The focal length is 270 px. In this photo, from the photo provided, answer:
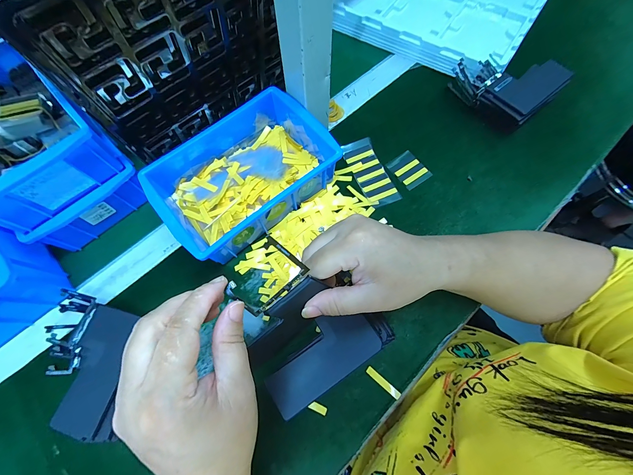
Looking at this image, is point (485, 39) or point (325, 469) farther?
point (485, 39)

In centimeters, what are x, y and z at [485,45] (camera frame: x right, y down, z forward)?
(25.7, -29.1, 40.5)

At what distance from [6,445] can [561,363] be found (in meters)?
0.517

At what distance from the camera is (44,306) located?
0.998 feet

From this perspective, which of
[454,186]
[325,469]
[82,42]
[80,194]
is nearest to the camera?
[82,42]

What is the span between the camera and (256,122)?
35.3 centimetres

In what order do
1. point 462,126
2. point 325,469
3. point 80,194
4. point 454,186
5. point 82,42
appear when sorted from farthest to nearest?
point 462,126 → point 454,186 → point 80,194 → point 325,469 → point 82,42

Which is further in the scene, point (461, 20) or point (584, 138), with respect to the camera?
point (461, 20)

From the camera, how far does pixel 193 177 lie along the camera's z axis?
0.346 metres

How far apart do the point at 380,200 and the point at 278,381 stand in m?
0.240

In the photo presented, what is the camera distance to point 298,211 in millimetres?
337

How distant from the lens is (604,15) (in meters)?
0.464

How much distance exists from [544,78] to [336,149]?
0.318 metres

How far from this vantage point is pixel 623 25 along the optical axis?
1.550ft

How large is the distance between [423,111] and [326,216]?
23.6 centimetres

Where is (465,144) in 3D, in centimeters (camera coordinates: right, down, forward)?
(21.2, -13.3, 37.9)

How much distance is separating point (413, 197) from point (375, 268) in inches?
8.15

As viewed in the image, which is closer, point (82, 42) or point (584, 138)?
point (82, 42)

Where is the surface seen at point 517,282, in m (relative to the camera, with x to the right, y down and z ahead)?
(0.167, 0.037, 0.221)

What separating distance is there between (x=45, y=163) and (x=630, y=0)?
90.8cm

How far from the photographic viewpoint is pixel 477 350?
0.336 metres

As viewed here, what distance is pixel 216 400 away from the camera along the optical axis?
14.1 centimetres

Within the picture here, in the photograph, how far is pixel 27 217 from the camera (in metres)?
0.271
